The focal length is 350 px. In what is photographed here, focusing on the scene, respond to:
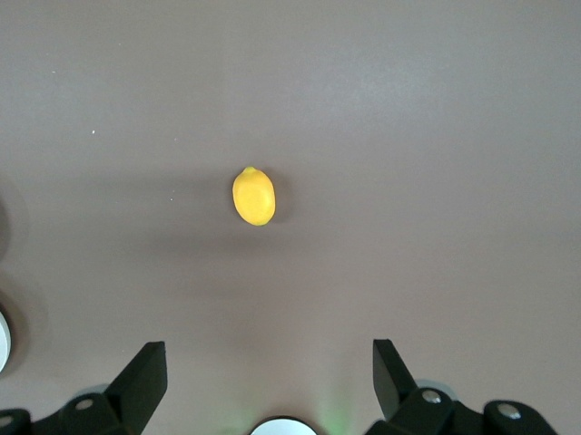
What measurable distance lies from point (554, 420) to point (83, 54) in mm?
1027

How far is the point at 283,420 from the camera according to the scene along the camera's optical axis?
2.195 feet

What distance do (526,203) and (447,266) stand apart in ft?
0.513

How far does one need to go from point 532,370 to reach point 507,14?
23.24 inches

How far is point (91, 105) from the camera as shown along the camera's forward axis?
0.543m

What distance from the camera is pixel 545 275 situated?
1.899 feet

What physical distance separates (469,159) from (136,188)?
1.743ft

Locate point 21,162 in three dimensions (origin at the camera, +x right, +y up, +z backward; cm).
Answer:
(-44.6, 9.3, -57.2)

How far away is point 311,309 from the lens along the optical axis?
0.616m

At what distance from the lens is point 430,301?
601mm

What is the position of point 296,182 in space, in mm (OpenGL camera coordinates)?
(6, 58, -560)

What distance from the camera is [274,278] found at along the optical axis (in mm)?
604

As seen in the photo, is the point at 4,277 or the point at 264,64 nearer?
the point at 264,64

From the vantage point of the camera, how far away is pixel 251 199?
51.4cm

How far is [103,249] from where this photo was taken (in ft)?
1.987

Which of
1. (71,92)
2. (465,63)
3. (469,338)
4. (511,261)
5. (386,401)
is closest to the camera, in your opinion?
(386,401)

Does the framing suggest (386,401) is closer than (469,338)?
Yes

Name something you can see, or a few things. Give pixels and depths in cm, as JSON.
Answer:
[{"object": "lemon", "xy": [254, 195], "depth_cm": 51.1}]
